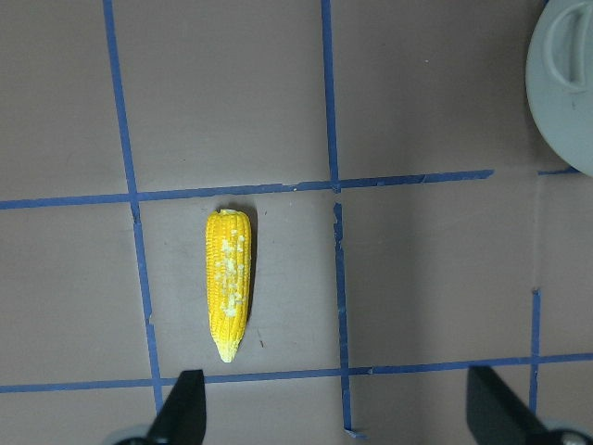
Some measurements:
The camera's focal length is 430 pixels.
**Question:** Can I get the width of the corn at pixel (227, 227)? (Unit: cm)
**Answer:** 4.7 cm.

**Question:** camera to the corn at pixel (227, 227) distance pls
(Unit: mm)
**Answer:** 468 mm.

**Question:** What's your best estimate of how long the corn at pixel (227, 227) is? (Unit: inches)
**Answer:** 7.2 in.

